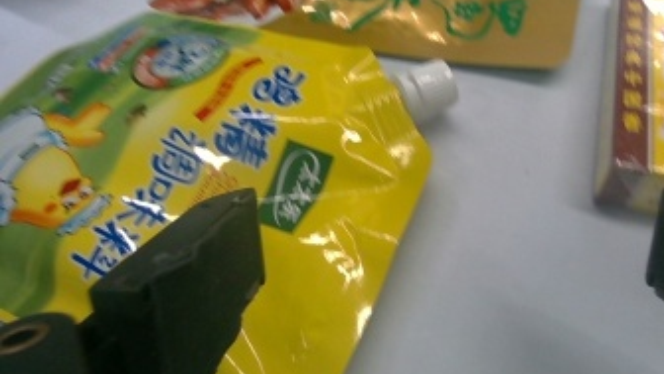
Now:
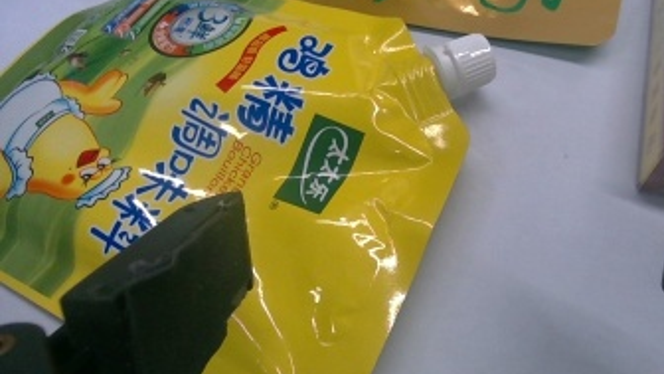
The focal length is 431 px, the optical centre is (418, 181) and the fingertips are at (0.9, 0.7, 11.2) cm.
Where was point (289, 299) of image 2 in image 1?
[262, 316]
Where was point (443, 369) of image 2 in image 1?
out of view
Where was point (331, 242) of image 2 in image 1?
[301, 260]
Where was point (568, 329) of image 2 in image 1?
[532, 335]
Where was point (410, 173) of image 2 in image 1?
[376, 192]
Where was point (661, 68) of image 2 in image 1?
[610, 88]
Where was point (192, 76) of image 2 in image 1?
[171, 107]
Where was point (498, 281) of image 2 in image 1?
[463, 292]
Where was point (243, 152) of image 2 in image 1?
[221, 178]
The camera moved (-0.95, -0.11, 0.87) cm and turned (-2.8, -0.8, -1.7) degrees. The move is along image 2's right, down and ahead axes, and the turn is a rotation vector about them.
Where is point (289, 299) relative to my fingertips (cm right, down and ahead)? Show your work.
Match in image 1: (262, 316)
Lens distortion: small
Without the rotation = (262, 316) rotated by (2.8, 0.8, 1.7) degrees = (267, 288)
Shift in x = 267 - 289 = -22 px
Pixels from centre = 267 - 418 = -151 px
Depth = (focal length * move right - pixels from centre * move ahead) / shift = (431 * (-0.95) - (-151) * 0.87) / (-22) = (-409.45 - (-131.37)) / (-22) = -278.08 / (-22) = 12.6 cm
Right of the camera = (x - centre x) * depth / focal length = (289 - 418) * 12.6 / 431 = -3.8 cm
Down from the camera = (y - centre y) * depth / focal length = (299 - 181) * 12.6 / 431 = 3.4 cm
From the fingertips = (right, down, depth) - fingertips = (-3.8, 3.4, 12.6) - (0.9, 0.7, 11.2) = (-4.7, 2.7, 1.4) cm
Between the fingers? no
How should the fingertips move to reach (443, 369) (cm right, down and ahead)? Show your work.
Match in image 1: out of view, so can't triangulate
Depth ~ 13.0 cm
Right of the camera = (x - centre x) * depth / focal length = (443 - 418) * 13.0 / 431 = 0.8 cm
Down from the camera = (y - centre y) * depth / focal length = (369 - 181) * 13.0 / 431 = 5.7 cm
From the fingertips = (right, down, depth) - fingertips = (0.8, 5.7, 13.0) - (0.9, 0.7, 11.2) = (-0.1, 5.0, 1.8) cm
Between the fingers? no
